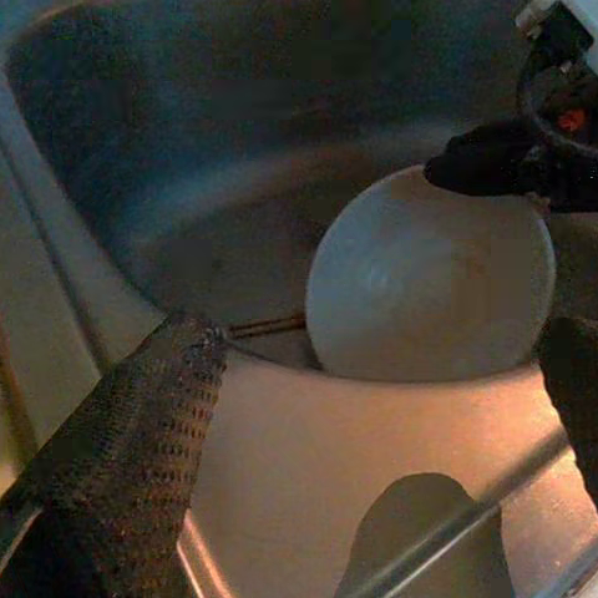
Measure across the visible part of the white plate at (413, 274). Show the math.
Real size ≈ 15.7 cm
Edges: (309, 274), (555, 274)
Apparent size = 555 − 309 = 246 px
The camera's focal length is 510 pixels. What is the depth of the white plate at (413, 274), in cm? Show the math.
Distance = focal length × real size / apparent size = 510 × 15.7 / 246 = 32.5 cm
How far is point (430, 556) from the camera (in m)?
0.112
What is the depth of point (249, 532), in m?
0.114
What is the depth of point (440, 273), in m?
0.324
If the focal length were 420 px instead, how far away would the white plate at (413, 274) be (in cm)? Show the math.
Distance = focal length × real size / apparent size = 420 × 15.7 / 246 = 26.8 cm
